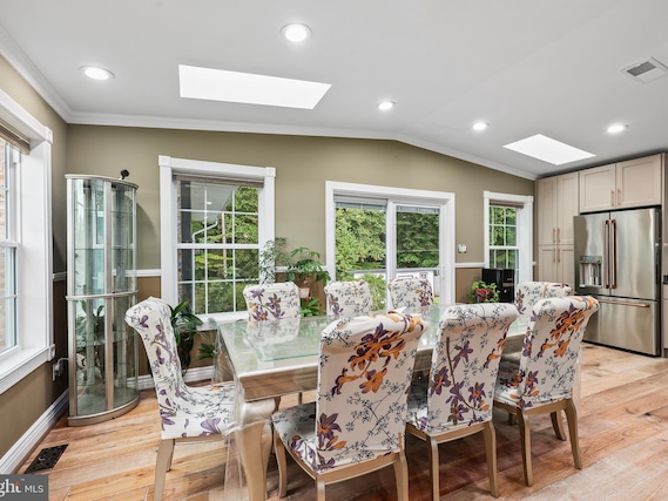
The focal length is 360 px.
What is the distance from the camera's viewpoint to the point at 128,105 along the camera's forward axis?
3002 mm

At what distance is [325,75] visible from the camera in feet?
8.85

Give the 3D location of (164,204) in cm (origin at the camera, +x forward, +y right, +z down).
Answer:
(333, -153, -41)

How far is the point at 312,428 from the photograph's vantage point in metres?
1.69

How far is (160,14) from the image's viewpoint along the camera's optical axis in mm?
1952

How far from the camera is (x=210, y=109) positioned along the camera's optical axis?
320 centimetres

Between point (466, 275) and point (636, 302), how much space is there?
6.20 feet

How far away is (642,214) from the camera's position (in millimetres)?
4048

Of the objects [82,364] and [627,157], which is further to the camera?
[627,157]

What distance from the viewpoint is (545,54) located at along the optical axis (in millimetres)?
2427

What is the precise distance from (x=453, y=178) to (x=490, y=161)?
2.19ft

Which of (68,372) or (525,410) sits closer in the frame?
(525,410)

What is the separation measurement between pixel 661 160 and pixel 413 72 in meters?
3.34

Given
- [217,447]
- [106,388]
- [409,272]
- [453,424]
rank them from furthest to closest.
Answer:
[409,272], [106,388], [217,447], [453,424]

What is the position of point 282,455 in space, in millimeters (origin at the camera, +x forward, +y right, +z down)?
(1814, -255, 1022)

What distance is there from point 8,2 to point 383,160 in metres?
3.29

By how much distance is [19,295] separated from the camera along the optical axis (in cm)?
250

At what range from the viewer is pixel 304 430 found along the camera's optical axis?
1.68m

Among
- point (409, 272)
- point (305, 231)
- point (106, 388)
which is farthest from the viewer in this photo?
point (409, 272)

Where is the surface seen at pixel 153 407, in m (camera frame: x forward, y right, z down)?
(2.95, -1.44, 1.26)

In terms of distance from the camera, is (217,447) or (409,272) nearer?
(217,447)

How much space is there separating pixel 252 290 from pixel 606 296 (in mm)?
4323

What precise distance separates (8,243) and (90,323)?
760 mm
